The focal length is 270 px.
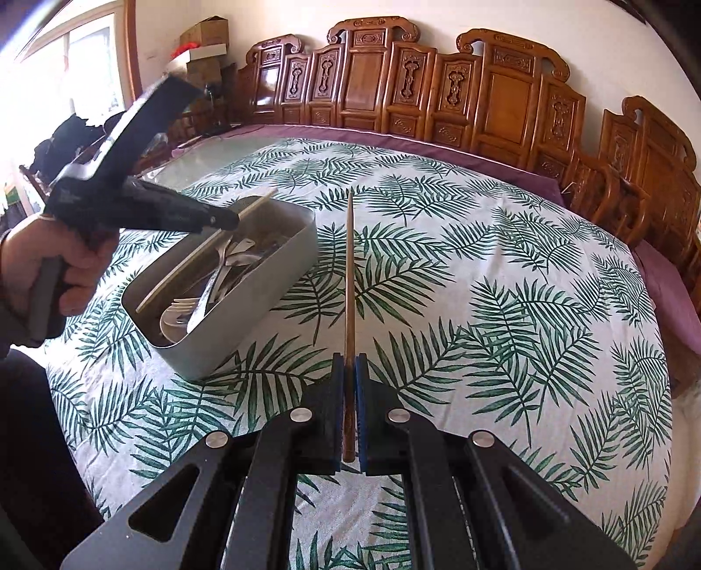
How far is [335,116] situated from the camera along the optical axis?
1220 mm

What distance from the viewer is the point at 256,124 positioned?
1.49 m

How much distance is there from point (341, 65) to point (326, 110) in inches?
11.13

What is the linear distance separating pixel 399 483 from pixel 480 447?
12.1 centimetres

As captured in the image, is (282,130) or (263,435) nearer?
(263,435)

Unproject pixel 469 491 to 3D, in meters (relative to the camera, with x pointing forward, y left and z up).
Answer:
(0.056, -0.034, -0.056)

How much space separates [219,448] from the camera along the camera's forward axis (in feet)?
0.20

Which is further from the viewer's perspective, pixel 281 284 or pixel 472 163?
pixel 472 163

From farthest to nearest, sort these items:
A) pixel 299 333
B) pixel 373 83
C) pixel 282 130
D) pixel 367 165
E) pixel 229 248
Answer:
pixel 282 130 → pixel 373 83 → pixel 367 165 → pixel 229 248 → pixel 299 333

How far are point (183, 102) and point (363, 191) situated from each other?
0.34 metres

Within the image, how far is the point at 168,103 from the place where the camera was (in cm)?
10.3

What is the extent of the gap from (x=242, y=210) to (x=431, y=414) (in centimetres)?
30.6

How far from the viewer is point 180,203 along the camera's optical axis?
14.0 centimetres

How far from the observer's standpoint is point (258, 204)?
0.30 m

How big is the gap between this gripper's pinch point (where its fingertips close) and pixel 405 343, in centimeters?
11.1

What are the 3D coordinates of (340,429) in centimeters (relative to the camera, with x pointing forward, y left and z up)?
(7.9, 0.3, -4.3)

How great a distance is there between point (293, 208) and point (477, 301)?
0.742 feet

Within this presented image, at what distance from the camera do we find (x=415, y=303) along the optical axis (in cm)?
25.9

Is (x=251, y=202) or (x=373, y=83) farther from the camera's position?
(x=373, y=83)

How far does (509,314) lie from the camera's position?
244 millimetres

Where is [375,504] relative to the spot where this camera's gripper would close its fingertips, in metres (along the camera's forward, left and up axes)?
(0.011, -0.017, -0.102)

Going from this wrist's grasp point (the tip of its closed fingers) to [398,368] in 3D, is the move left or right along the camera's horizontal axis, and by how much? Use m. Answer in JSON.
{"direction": "right", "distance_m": 0.039}

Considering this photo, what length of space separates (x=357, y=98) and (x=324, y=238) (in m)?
1.22

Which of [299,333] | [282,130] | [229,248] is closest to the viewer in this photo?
[299,333]

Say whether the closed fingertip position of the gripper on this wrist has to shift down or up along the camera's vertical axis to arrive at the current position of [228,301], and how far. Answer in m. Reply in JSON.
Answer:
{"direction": "up", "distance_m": 0.033}

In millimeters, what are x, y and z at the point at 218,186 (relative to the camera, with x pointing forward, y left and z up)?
(475, 266, 224)

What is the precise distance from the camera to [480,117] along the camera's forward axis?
2.874 ft
